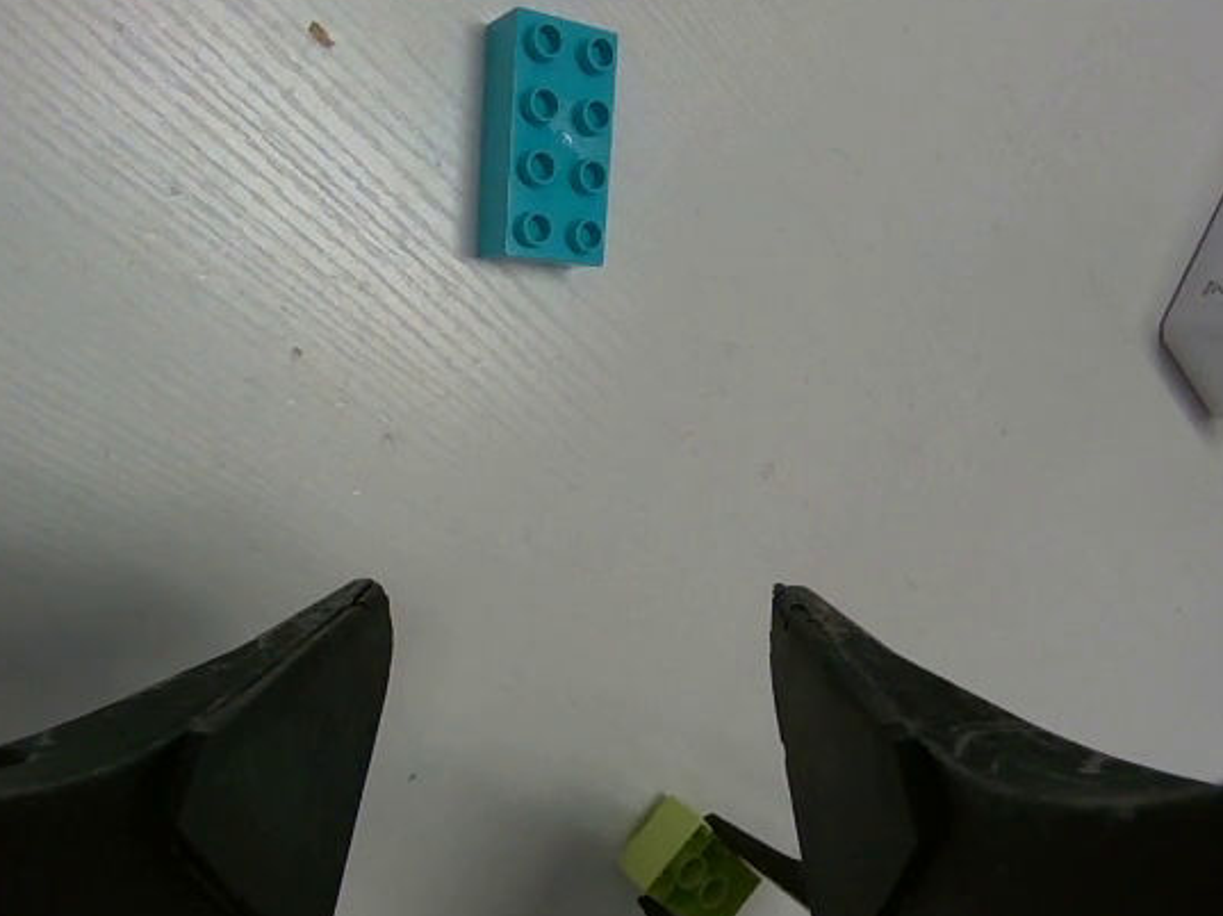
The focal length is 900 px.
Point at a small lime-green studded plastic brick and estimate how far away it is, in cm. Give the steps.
Pixel: (679, 864)
Endpoints: (661, 900), (715, 836)
Apparent size = √((715 - 661)² + (900 - 836)²) = 84 px
Actual size ≈ 2.9 cm
Depth = focal length · actual size / apparent size = 900 · 2.9 / 84 = 31.1 cm
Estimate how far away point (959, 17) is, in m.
0.34
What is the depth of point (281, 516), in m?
0.24
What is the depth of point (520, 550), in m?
0.28
